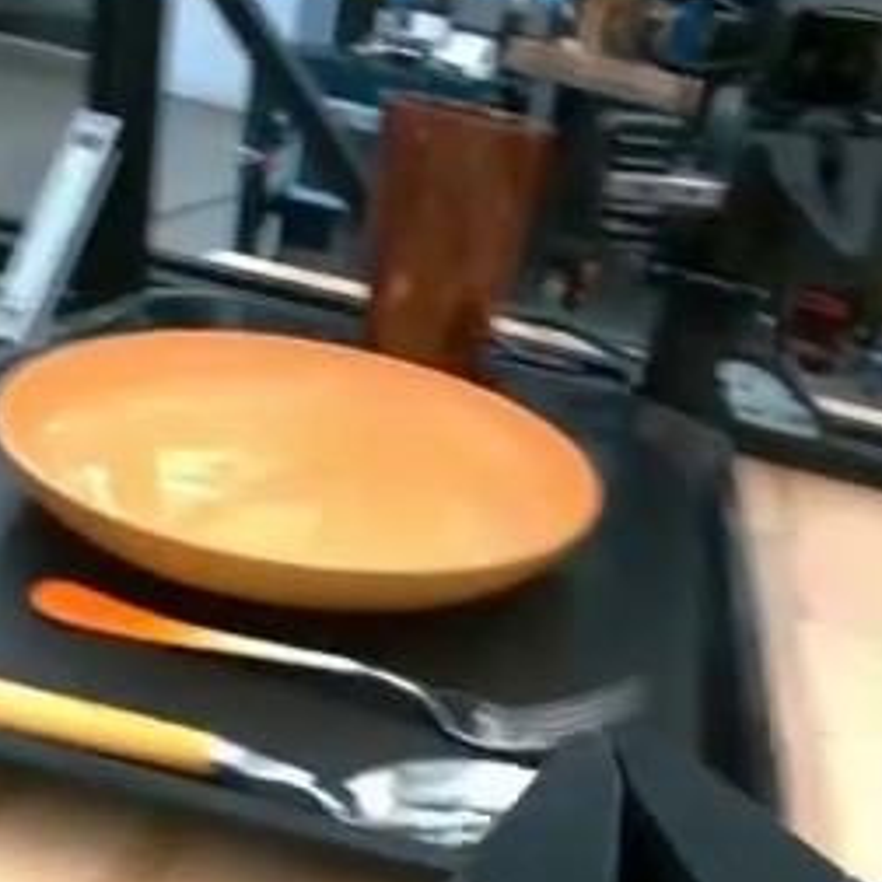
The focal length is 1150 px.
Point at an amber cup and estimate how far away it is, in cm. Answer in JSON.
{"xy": [463, 152], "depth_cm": 54.5}
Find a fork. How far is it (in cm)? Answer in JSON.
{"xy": [502, 729], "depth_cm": 37.4}
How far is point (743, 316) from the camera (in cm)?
65.7
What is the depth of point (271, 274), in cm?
82.0
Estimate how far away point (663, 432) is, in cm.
65.2
